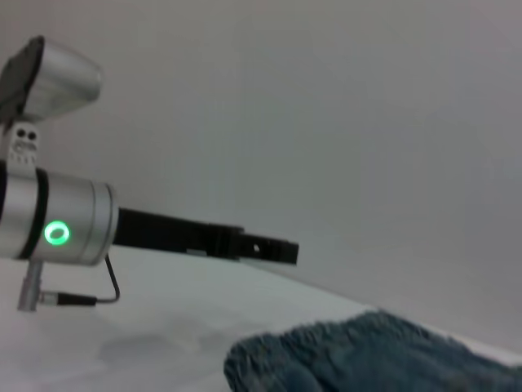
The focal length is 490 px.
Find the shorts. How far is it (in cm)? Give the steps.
Position in the image: (367, 355)
Endpoints: (228, 351), (471, 351)
Size in pixels = 471 - 228 = 243 px
Physical size ≈ 20.4 cm
Distance = focal length * physical size / size in pixels = 490 * 20.4 / 243 = 41.1 cm
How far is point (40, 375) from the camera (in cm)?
36.2
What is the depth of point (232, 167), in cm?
67.1
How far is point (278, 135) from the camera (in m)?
0.610
